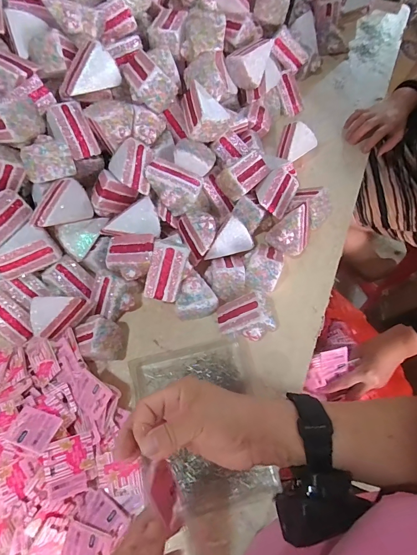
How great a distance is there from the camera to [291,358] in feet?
1.847

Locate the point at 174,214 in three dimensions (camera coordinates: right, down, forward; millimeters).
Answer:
(-60, -111, 597)

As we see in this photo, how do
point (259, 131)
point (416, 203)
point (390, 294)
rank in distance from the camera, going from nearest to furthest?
point (259, 131) → point (416, 203) → point (390, 294)

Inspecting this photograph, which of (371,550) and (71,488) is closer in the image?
(371,550)

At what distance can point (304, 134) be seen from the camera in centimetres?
71.8

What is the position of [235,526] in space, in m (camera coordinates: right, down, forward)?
(0.037, 0.335, 0.460)

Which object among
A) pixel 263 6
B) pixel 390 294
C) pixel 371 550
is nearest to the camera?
pixel 371 550

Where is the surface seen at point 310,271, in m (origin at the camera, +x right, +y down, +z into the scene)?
(0.188, -0.011, 0.633)

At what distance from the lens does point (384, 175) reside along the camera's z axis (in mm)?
1016

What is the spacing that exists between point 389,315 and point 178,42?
103.5 centimetres

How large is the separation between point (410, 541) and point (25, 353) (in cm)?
54.8

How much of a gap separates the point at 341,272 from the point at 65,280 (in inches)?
42.90

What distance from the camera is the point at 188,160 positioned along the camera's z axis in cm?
58.8

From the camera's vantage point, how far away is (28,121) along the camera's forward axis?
534 mm

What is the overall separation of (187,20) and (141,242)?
44.9 cm

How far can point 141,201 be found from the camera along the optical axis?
0.549 metres

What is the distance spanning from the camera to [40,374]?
528mm

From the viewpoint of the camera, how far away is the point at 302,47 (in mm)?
845

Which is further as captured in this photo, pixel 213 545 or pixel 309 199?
pixel 309 199

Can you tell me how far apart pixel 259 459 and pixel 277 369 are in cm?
27.6

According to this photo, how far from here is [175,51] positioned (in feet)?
2.101

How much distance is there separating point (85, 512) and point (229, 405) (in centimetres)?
32.5
